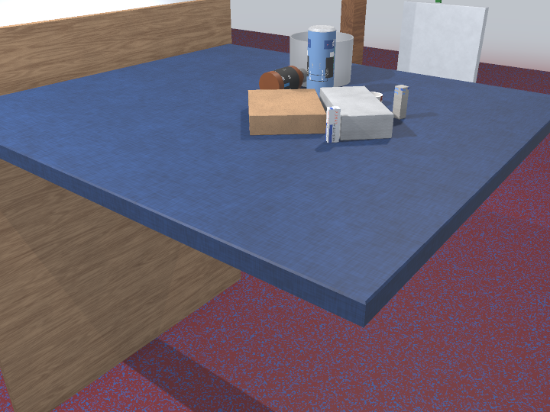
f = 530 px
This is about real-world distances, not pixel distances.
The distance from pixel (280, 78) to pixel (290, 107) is 16 cm.
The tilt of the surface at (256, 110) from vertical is 90 degrees.
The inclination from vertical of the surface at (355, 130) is 0 degrees.
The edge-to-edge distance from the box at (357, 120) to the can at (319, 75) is 5 cm.
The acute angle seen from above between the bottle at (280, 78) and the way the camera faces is 40 degrees.
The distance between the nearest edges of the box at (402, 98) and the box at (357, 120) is 3 cm.
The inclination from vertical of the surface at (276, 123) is 0 degrees.
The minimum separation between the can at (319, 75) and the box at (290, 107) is 4 cm.
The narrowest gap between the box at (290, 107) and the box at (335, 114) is 3 cm.
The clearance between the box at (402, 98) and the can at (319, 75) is 15 cm.
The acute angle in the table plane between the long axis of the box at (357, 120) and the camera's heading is 7 degrees.
